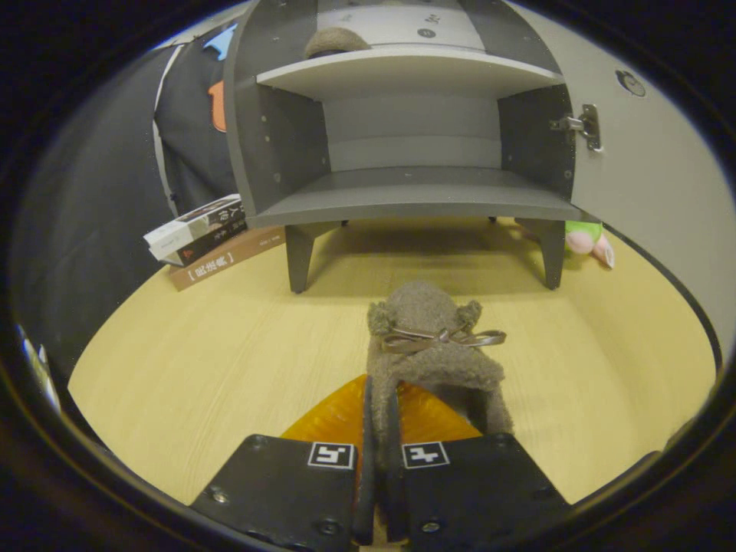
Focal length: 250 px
What is the distance between the camera and the grey shoe cabinet at [414, 192]?
Options: 0.06 m | 0.15 m | 0.09 m | 0.25 m
0.25 m
How far is the grey shoe cabinet at [414, 192] to pixel [373, 182]?
Options: 0.09 m | 0.14 m
0.09 m
I need to know which of pixel [398, 257] and pixel [547, 199] is farther from the camera.
Options: pixel [547, 199] | pixel [398, 257]
pixel [398, 257]
I need to know which of pixel [242, 196] and pixel [211, 241] is farther from the camera.
Options: pixel [242, 196] | pixel [211, 241]
pixel [211, 241]
What's the distance from my viewpoint to pixel [373, 182]?
Options: 0.66 m | 1.40 m | 0.31 m
0.31 m
Guess how far pixel [327, 386] is from the lens.
Options: 0.20 m | 0.74 m | 0.31 m | 0.47 m
0.20 m
Let me know the depth of pixel [263, 290].
Options: 0.04 m | 0.08 m | 0.17 m | 0.34 m
0.34 m
